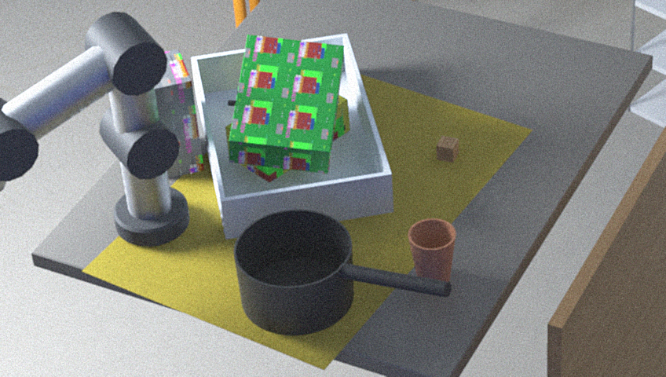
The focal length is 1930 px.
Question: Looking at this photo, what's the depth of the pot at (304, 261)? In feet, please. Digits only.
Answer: 9.4

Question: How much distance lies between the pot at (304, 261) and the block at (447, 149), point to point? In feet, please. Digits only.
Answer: 1.0

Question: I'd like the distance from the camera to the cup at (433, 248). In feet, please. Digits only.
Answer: 9.1

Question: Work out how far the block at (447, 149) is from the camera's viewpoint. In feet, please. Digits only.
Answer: 9.9

